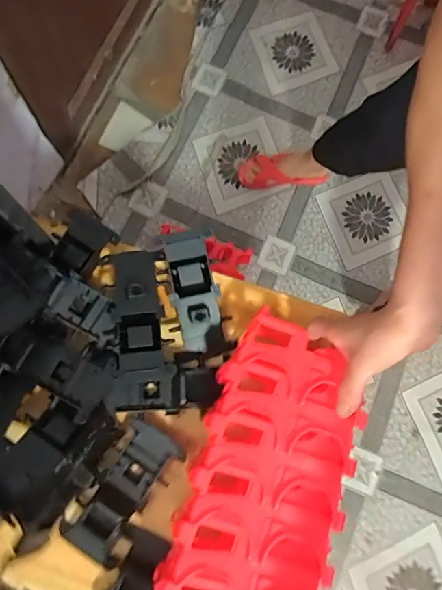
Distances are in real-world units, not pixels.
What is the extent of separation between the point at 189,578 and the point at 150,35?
1.335 metres

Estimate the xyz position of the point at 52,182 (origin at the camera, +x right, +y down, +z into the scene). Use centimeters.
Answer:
(-41.4, -27.6, 109.0)

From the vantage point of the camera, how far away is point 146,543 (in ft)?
1.542

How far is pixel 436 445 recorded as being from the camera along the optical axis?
3.339ft

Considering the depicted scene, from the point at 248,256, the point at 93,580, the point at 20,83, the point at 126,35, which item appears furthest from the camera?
the point at 126,35

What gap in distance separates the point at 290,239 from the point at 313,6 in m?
0.754

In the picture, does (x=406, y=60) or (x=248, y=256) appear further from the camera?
(x=406, y=60)

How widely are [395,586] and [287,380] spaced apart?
794mm

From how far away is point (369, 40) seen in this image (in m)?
1.309

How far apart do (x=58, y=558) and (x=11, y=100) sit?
0.802 meters

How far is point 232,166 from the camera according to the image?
3.871 feet

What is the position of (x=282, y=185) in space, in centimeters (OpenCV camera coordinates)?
(16.4, -29.1, 117.8)

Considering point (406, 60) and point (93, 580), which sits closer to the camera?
point (93, 580)

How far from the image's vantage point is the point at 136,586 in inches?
17.88

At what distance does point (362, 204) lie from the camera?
117.7cm

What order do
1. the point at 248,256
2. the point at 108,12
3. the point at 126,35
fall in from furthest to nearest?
the point at 108,12, the point at 126,35, the point at 248,256

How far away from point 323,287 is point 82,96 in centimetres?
77.5

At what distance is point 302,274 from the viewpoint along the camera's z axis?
1116 mm

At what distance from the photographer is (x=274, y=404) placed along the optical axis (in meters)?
0.438

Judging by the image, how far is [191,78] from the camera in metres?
1.221

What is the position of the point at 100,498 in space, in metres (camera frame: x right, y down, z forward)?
(-0.128, 0.217, 0.472)

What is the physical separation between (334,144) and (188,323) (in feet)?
1.784

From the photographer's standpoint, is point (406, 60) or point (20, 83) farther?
point (406, 60)
